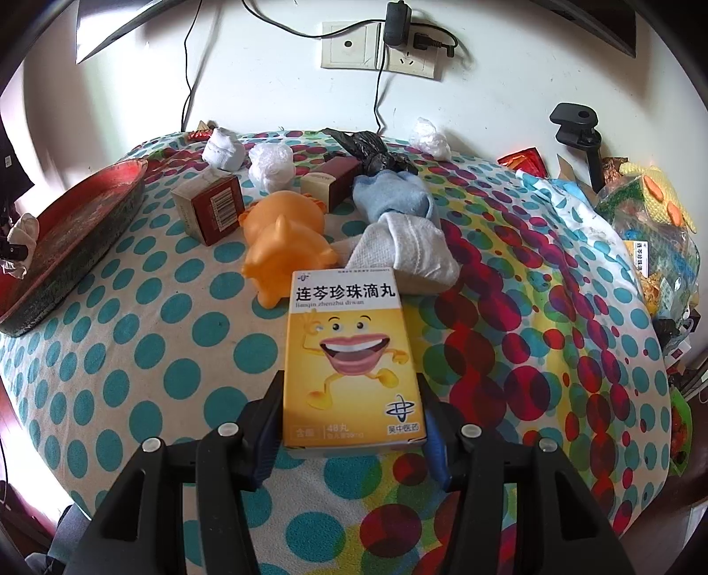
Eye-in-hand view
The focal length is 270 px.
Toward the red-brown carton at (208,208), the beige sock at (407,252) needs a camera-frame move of 135mm left, 45mm up and 37mm forward.
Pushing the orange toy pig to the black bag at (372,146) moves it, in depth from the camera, farther
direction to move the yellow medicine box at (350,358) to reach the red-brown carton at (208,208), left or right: left
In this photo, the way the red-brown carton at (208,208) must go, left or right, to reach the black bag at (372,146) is right.
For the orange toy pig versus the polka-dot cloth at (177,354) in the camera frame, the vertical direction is up.
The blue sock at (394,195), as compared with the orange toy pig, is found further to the right in the image.
